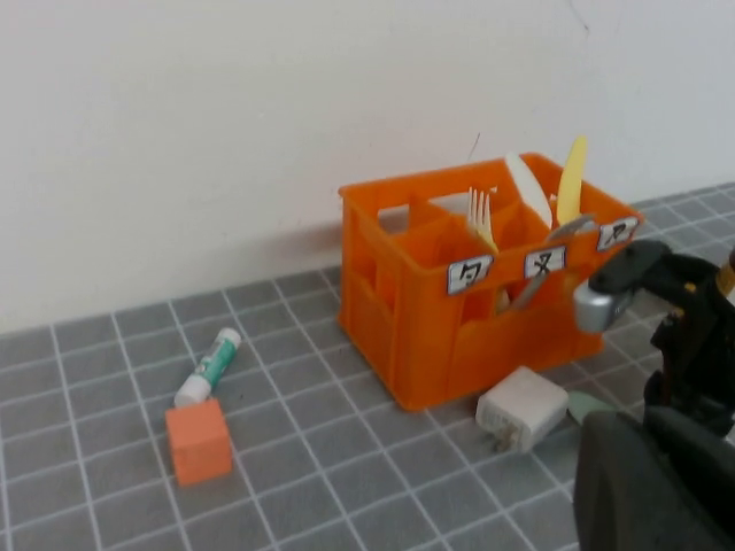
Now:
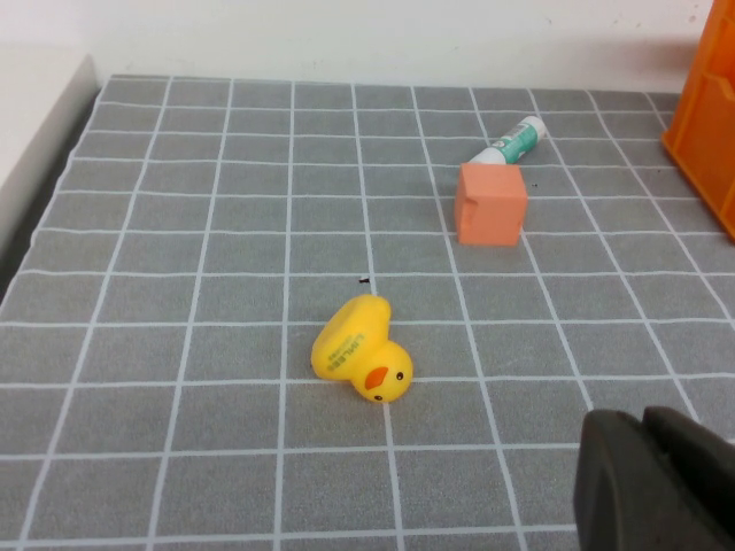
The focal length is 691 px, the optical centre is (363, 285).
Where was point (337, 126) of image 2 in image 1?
[42, 381]
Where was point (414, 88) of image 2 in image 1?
[115, 316]
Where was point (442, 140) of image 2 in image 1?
[151, 368]
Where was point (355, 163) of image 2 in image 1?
[67, 421]
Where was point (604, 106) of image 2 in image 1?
[289, 292]
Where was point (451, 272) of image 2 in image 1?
[176, 522]
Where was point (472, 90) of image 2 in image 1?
[172, 303]
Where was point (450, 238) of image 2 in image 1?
[170, 482]
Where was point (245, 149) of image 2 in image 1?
out of view
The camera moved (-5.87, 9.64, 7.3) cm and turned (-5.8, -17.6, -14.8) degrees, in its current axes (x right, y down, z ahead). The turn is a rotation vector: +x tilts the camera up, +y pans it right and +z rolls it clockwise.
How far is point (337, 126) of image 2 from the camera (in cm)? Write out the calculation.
Match in image 1: (42, 381)
Lens distortion: small
Without the rotation = (42, 381) rotated by (5.8, 17.6, 14.8) degrees = (269, 254)
Parallax in y = 254 - 126 = 128 px
Pixels from centre = 254 - 285 = -31 px
Depth = (focal length * move down - pixels from centre * move ahead) / parallax = (691 * 9.64 - (-31) * 7.3) / 128 = (6661.24 - (-226.3)) / 128 = 6887.54 / 128 = 53.8 cm
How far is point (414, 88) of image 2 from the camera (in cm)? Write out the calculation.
Match in image 1: (115, 316)
Lens distortion: small
Without the rotation = (115, 316) rotated by (5.8, 17.6, 14.8) degrees = (344, 212)
Parallax in y = 212 - 88 = 124 px
Pixels from centre = 212 - 285 = -73 px
Depth = (focal length * move down - pixels from centre * move ahead) / parallax = (691 * 9.64 - (-73) * 7.3) / 124 = (6661.24 - (-532.9)) / 124 = 7194.14 / 124 = 58.0 cm
